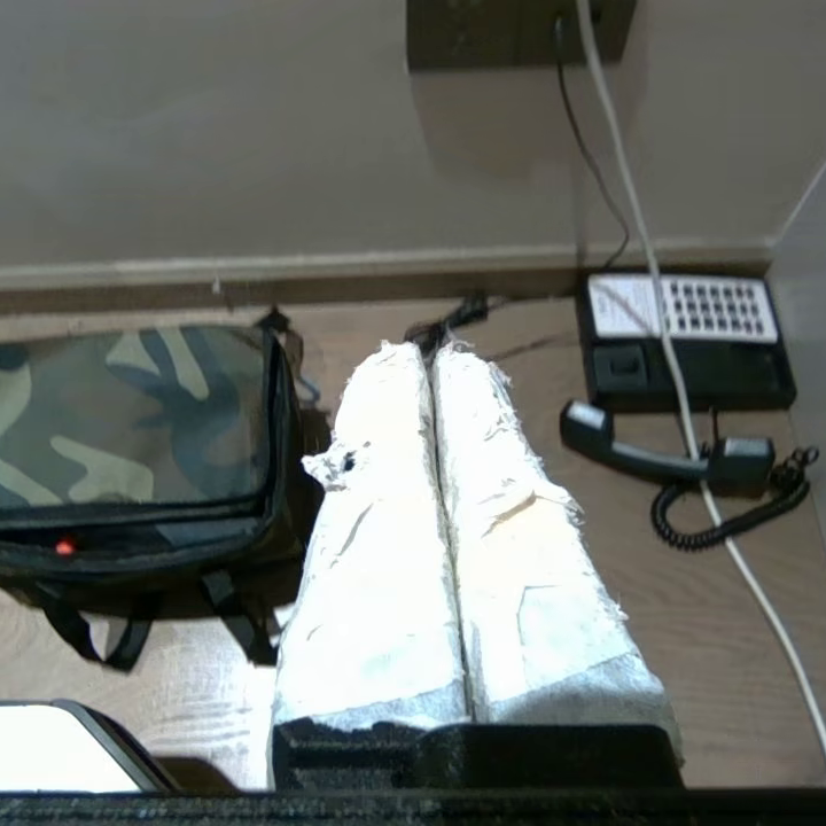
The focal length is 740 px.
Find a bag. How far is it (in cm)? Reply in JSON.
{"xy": [108, 483], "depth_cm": 63.4}
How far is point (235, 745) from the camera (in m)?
0.70
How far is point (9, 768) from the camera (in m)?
0.46
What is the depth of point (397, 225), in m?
0.81
